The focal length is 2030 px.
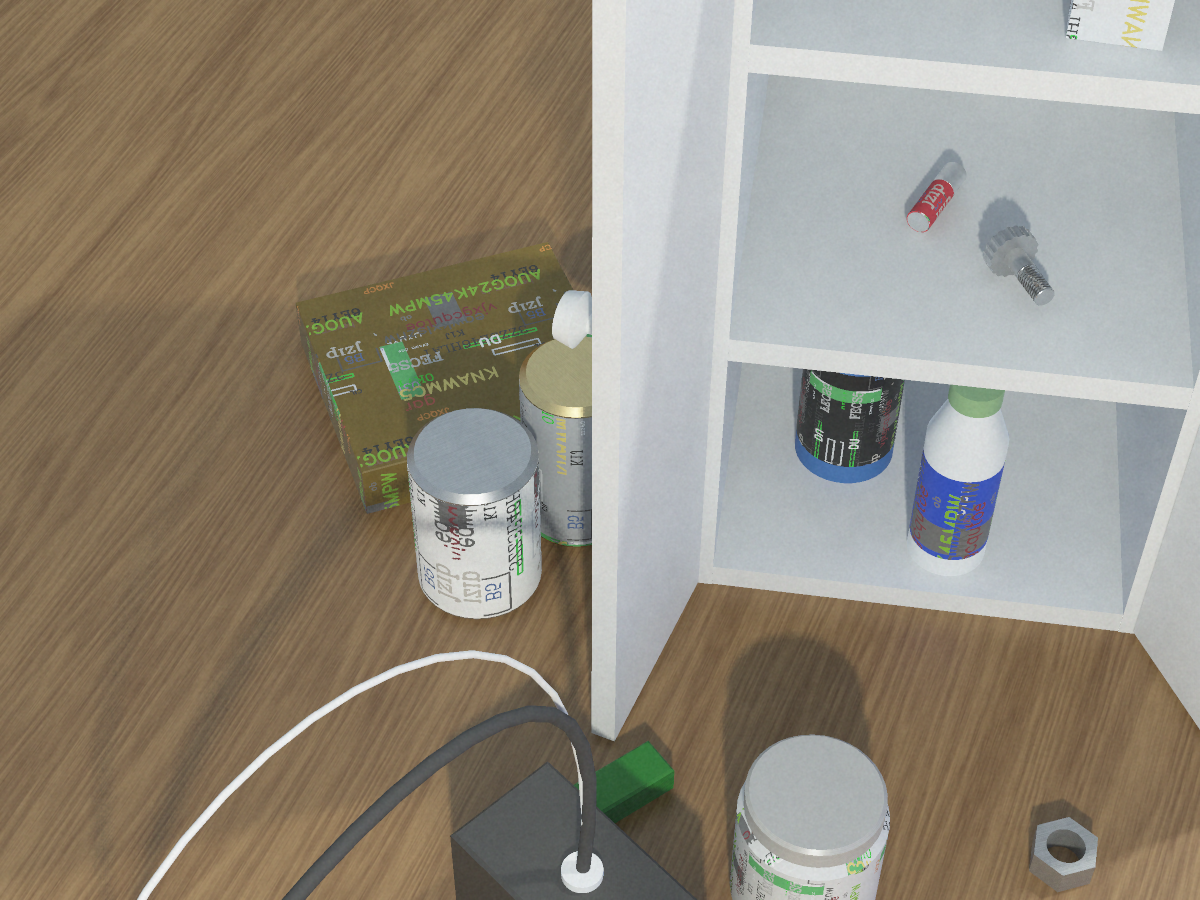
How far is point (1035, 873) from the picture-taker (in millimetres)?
1079

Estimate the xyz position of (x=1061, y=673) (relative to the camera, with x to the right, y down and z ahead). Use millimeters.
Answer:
(266, 129, 1171)

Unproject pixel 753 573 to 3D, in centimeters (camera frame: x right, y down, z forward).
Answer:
(9.1, 7.3, 120.3)

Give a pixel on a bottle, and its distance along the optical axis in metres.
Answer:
(958, 481), 1.139 metres

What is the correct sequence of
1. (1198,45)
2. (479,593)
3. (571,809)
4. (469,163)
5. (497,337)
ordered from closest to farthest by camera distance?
(1198,45) < (571,809) < (479,593) < (497,337) < (469,163)

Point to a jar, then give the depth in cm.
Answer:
(810, 823), 99.1 cm

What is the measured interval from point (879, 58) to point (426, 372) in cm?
44.8

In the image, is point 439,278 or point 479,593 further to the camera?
point 439,278

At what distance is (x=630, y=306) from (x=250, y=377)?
19.41 inches

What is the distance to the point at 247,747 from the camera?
113.4 centimetres

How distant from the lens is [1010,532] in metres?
1.223

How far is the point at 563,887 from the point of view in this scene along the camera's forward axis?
978mm

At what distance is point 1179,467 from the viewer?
1085mm

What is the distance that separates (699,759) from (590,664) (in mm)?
89

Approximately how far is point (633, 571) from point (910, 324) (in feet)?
0.646

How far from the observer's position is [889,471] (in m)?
1.256

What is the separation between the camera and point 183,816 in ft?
3.621

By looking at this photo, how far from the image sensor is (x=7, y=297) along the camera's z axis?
138.3 centimetres

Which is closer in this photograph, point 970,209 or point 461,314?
point 970,209
